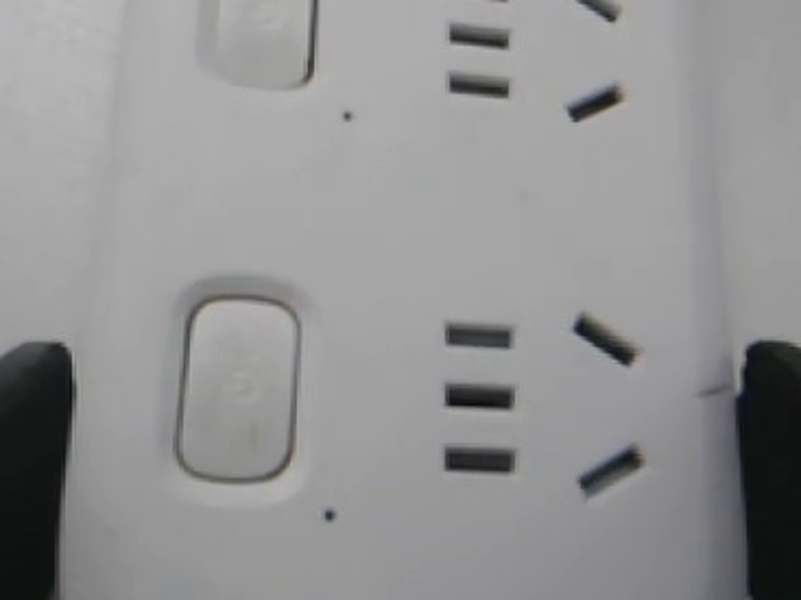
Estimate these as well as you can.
Find the left/right offset of the power strip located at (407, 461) relative to the tips of the gripper. (in cm) Count right as positive.
Answer: -0.1
